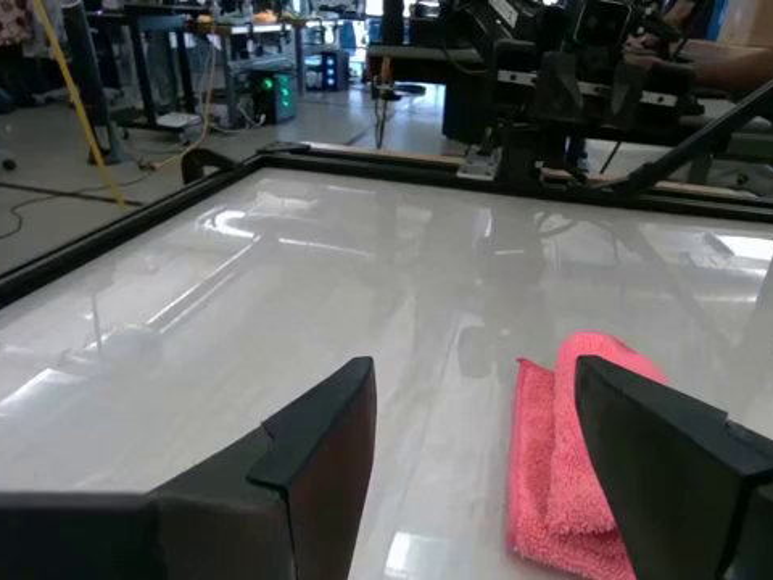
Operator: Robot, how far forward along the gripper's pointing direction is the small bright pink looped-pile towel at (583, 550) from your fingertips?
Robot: ~84mm
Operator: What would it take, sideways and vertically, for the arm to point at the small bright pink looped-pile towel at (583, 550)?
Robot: right 61mm / down 132mm
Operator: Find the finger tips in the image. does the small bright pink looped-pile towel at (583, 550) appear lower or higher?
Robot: lower
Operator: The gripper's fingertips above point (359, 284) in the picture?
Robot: no
